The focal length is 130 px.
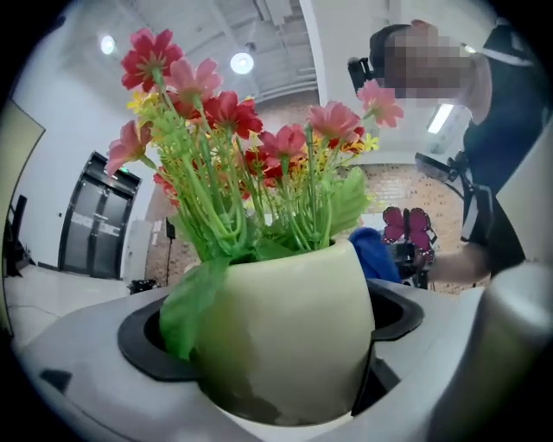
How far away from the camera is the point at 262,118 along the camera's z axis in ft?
9.23
